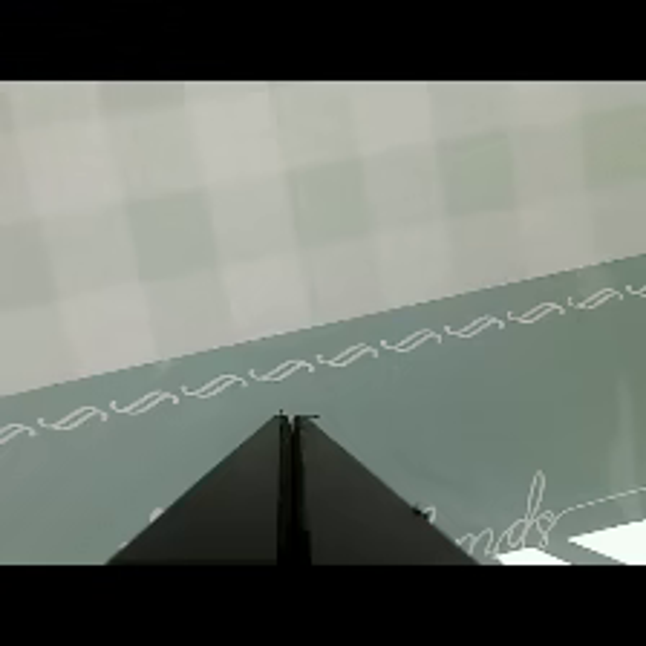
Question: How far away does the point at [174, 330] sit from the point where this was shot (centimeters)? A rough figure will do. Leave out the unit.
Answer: 34

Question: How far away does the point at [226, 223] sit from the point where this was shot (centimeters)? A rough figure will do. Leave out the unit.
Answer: 34

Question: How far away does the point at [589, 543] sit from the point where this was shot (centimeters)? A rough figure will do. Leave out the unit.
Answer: 40

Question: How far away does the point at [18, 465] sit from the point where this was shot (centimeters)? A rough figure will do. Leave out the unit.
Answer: 34

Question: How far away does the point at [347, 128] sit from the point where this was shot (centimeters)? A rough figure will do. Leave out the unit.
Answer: 34

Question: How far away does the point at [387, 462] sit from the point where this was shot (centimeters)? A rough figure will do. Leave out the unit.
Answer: 37

